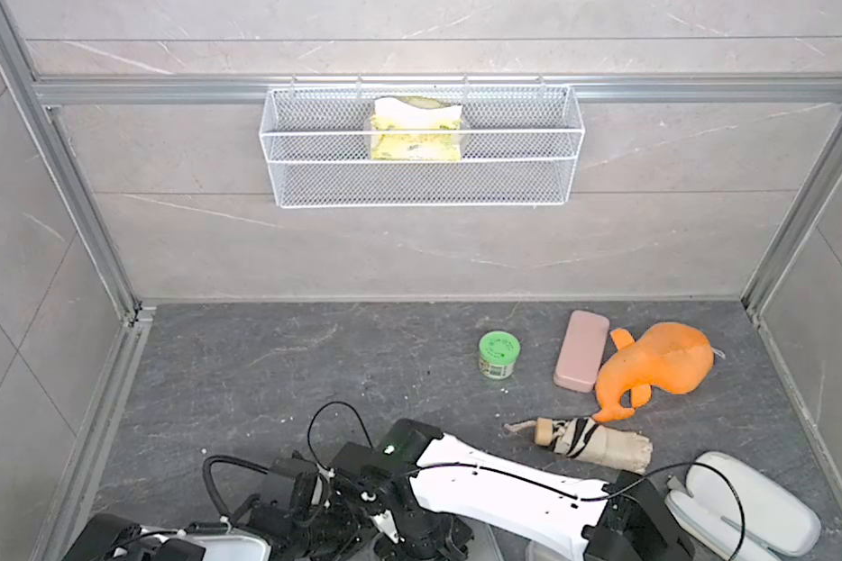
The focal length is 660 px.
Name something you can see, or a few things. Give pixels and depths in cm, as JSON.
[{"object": "green lidded jar", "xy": [499, 349], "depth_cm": 110.2}, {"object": "orange watering can", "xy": [676, 357], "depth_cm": 105.6}]
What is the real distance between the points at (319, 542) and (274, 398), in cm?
35.2
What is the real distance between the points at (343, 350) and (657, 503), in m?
0.706
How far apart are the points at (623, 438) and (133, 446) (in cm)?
76.3
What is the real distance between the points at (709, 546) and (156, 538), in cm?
72.1
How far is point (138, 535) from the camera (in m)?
0.527
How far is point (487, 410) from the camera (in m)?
1.083
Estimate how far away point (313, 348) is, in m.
1.166
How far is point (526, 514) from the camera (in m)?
0.564
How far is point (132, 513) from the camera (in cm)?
97.0
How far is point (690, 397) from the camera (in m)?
1.095
